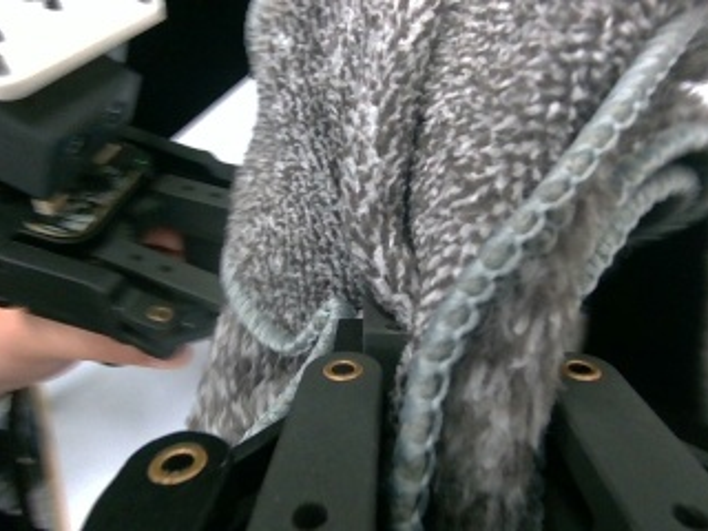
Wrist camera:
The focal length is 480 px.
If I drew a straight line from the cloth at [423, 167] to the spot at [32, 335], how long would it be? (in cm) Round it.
18
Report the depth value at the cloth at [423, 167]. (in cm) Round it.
8
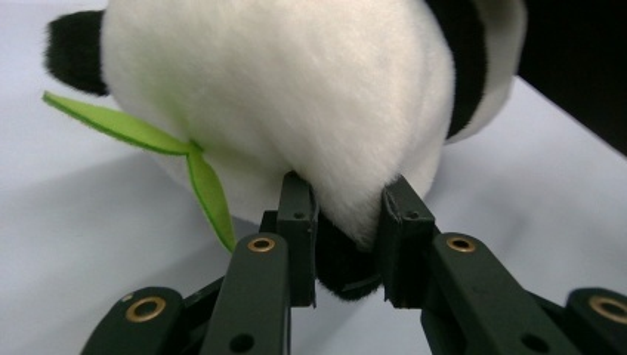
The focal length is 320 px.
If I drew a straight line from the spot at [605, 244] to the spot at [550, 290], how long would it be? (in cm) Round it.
11
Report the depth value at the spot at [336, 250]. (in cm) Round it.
10
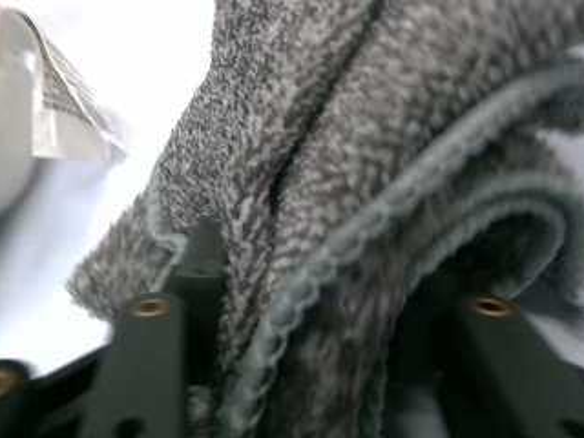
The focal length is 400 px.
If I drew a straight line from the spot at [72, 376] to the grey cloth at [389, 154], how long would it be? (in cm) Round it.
6
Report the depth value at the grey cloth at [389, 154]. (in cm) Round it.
6
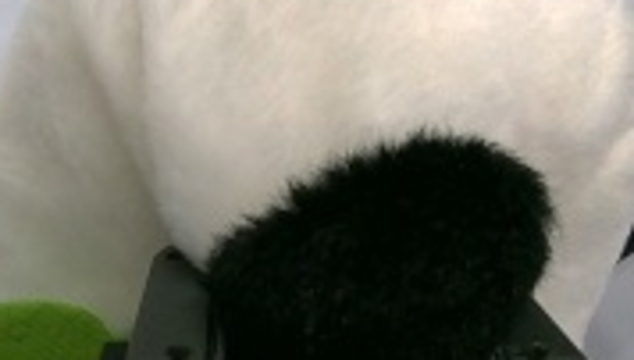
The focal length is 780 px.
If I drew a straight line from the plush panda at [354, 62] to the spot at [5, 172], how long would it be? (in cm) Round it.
6
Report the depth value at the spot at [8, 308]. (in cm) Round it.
10
